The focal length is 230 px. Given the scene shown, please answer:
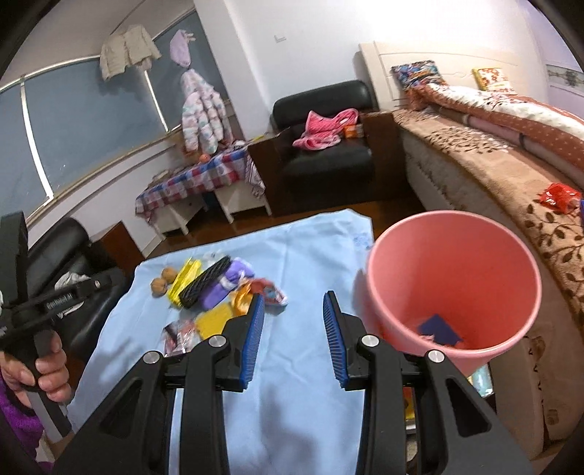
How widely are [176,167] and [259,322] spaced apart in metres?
2.518

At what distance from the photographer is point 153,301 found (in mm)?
380

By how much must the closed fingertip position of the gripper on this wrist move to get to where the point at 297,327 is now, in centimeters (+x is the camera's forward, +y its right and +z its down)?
(12.5, 0.4, 6.7)

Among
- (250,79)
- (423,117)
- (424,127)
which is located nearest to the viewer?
(424,127)

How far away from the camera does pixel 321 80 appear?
1547 mm

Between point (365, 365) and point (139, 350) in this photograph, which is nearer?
point (365, 365)

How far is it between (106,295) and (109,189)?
1197mm

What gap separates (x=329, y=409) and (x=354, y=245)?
0.785 feet

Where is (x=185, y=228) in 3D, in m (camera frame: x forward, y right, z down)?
(1.944, -1.007, -0.118)

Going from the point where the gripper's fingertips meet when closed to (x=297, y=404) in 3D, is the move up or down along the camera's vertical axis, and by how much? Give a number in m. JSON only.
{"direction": "down", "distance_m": 0.119}

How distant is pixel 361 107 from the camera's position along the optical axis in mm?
1445

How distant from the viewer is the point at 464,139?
21.92 inches

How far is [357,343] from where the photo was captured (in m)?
0.076

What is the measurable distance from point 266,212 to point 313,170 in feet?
1.873

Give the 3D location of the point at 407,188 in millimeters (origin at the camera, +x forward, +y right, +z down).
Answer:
(1250, 715, -327)

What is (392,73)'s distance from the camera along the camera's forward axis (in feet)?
4.147

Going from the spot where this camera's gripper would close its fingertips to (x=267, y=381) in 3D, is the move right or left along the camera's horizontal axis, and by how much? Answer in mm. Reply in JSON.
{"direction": "left", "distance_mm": 29}

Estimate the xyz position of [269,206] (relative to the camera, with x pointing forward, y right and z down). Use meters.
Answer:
(1.597, -0.172, -0.247)

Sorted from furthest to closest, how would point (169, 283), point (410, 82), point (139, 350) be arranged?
point (410, 82) > point (169, 283) > point (139, 350)

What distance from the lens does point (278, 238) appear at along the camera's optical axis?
0.402 metres

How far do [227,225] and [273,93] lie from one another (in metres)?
1.244

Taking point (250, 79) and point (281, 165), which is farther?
point (250, 79)

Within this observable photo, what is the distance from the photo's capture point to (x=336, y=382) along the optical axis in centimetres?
18.1

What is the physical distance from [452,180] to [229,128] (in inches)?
66.67

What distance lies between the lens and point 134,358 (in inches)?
10.36

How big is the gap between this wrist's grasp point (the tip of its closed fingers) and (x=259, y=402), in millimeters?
144
